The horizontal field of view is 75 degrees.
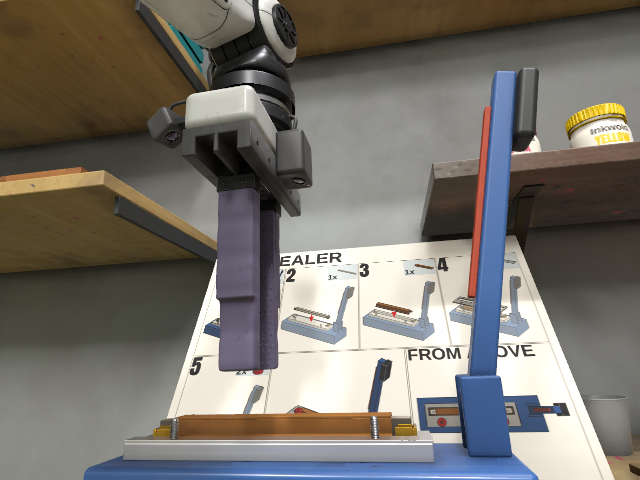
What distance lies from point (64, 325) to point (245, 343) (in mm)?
678

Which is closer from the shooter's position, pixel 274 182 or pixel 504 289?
pixel 274 182

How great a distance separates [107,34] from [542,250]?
73.9cm

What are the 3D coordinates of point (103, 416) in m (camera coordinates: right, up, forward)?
(-0.373, -0.304, 0.712)

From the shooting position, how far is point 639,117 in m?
0.690

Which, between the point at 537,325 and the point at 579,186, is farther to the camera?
the point at 579,186

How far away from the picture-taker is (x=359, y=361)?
1.502 feet

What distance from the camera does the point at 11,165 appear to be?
89.4 centimetres

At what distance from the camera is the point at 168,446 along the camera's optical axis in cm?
30.3

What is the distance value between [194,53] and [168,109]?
524 mm

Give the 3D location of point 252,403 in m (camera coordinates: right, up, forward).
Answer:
(-0.072, -0.175, 0.444)

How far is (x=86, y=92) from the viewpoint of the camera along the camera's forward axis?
729 millimetres

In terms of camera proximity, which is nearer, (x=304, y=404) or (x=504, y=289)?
(x=304, y=404)

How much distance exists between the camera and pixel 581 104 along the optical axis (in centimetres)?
71.3

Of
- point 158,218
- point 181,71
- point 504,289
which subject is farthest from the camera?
point 181,71

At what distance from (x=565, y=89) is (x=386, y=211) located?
0.380 m

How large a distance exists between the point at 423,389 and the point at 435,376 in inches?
0.77

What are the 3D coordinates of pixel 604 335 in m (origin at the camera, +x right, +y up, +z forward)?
(0.423, -0.142, 0.614)

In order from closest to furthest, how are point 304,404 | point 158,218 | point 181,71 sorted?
point 304,404 < point 158,218 < point 181,71

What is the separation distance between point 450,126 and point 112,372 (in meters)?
0.744

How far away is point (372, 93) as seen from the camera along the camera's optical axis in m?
0.789

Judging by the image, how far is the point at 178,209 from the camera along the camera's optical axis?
2.606 feet

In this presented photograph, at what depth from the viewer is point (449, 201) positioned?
0.540 m
